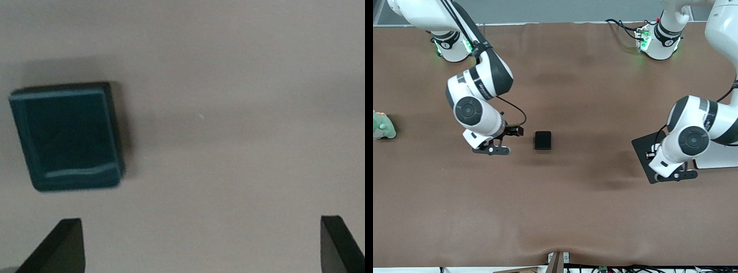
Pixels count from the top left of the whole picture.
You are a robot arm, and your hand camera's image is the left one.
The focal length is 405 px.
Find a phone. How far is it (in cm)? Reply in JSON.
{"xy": [67, 138], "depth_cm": 29.5}
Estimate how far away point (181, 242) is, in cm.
34.2
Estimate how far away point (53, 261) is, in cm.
12.4
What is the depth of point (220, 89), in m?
0.299
